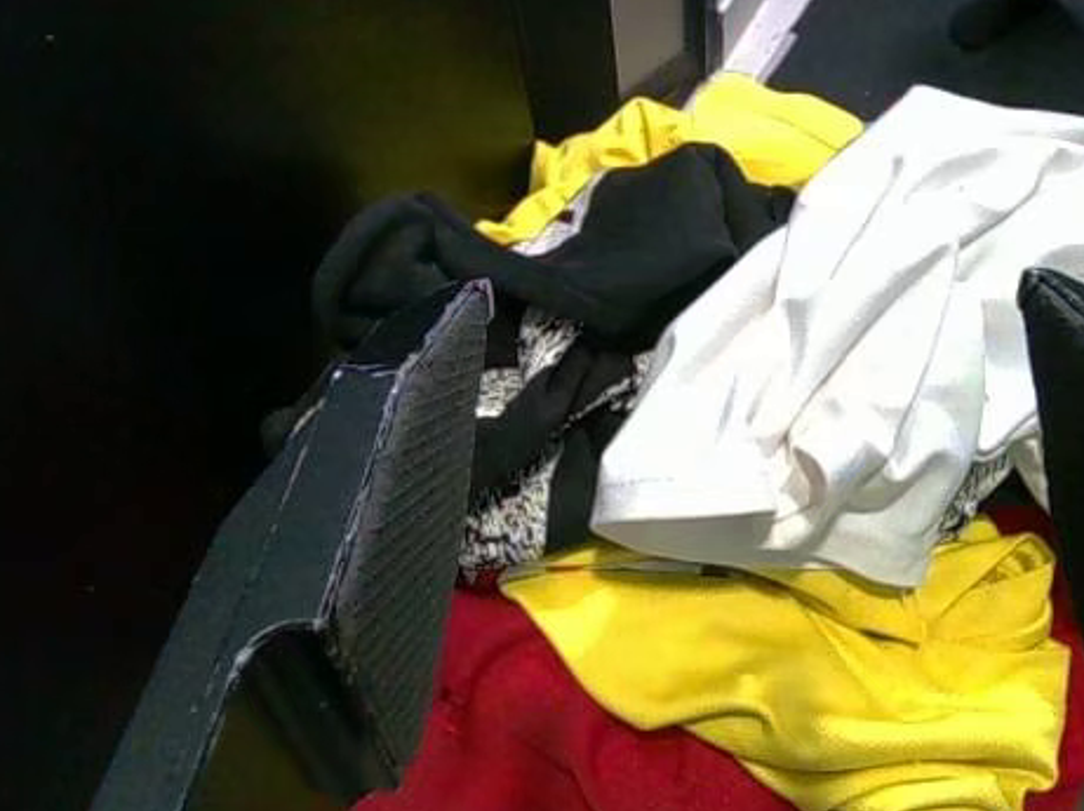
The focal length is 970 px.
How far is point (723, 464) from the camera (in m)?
0.26
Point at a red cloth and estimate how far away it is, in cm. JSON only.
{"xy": [525, 774], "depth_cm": 30.1}
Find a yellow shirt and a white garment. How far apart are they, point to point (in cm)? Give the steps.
Yellow shirt: pixel (901, 711), depth ≈ 29.0 cm
White garment: pixel (838, 398), depth ≈ 26.7 cm
Offset across the image ≈ 9.9 cm
Depth offset = 29.0 - 26.7 = 2.3 cm
Straight-line distance = sqrt(offset across the image^2 + depth offset^2) = sqrt(9.9^2 + 2.3^2) = 10.2 cm
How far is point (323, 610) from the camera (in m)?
0.07
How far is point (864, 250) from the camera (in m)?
0.28
